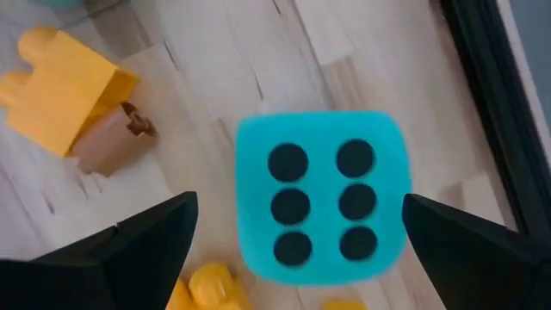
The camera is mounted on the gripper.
Prompt: How far off is the point at (134, 160) from whoever took this picture?
Response: approximately 19.8 centimeters

Prompt: How far into the scene is the point at (191, 255), counting from the camera?
Response: approximately 20.5 centimeters

Prompt: Checking: how far is the point at (408, 274) from my camera right now?
Response: approximately 21.3 centimeters

Prompt: Depth of the point at (242, 168) from the viewer?
Response: approximately 12.1 centimeters

Prompt: What's the camera depth reading for the point at (92, 61)?
Response: approximately 16.1 centimeters

Prompt: i need the depth for the point at (335, 172)
Response: approximately 12.0 centimeters

Prompt: is the point at (363, 97) further away than 30 centimeters from cam
True or false?
Response: false

